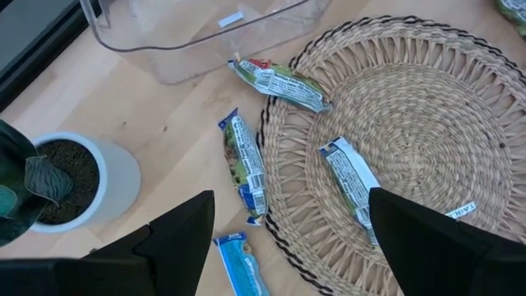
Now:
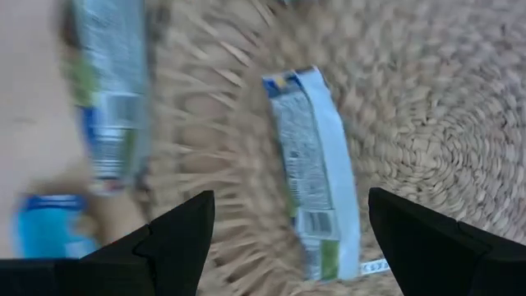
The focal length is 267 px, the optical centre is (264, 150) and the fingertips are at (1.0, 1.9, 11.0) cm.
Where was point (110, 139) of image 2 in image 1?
[258, 196]
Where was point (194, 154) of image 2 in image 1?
[292, 196]
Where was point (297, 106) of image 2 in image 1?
[339, 156]
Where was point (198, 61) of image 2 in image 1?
[282, 149]
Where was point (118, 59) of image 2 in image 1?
[253, 158]
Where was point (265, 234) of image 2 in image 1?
[342, 231]
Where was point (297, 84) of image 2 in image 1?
[335, 146]
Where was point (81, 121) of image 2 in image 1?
[238, 193]
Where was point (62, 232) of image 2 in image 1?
[241, 253]
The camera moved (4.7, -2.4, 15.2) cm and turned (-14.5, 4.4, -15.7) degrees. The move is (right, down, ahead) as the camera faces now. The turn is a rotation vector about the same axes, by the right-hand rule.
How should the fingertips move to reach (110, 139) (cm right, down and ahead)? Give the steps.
Same point in image 1: (258, 196)
Lens distortion: small
With the camera's turn undone = (258, 196) rotated by (14.5, -4.4, 15.7) degrees = (235, 123)
Disparity in x = 235 − 110 = 125 px
Pixels from centre = 235 − 264 = -29 px
Depth = (focal length × move right − pixels from centre × move ahead) / disparity = (267 × 4.7 − (-29) × 15.2) / 125 = (1254.9 − (-440.8)) / 125 = 1695.7 / 125 = 13.6 cm
Right of the camera = (x − centre x) × depth / focal length = (110 − 264) × 13.6 / 267 = -7.8 cm
Down from the camera = (y − centre y) × depth / focal length = (139 − 150) × 13.6 / 267 = -0.6 cm
From the fingertips = (right, down, depth) − fingertips = (-7.8, -0.6, 13.6) − (1.0, 1.9, 11.0) = (-8.8, -2.5, 2.6) cm
Would closing now pinch that exact spot? no
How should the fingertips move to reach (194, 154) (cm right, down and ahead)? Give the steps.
Same point in image 1: (292, 196)
Lens distortion: small
With the camera's turn undone = (292, 196) rotated by (14.5, -4.4, 15.7) degrees = (267, 132)
Disparity in x = 267 − 194 = 73 px
Pixels from centre = 267 − 264 = 3 px
Depth = (focal length × move right − pixels from centre × move ahead) / disparity = (267 × 4.7 − 3 × 15.2) / 73 = (1254.9 − 45.6) / 73 = 1209.3 / 73 = 16.6 cm
Right of the camera = (x − centre x) × depth / focal length = (194 − 264) × 16.6 / 267 = -4.4 cm
Down from the camera = (y − centre y) × depth / focal length = (154 − 150) × 16.6 / 267 = 0.2 cm
From the fingertips = (right, down, depth) − fingertips = (-4.4, 0.2, 16.6) − (1.0, 1.9, 11.0) = (-5.4, -1.7, 5.6) cm
Would closing now pinch that exact spot? no
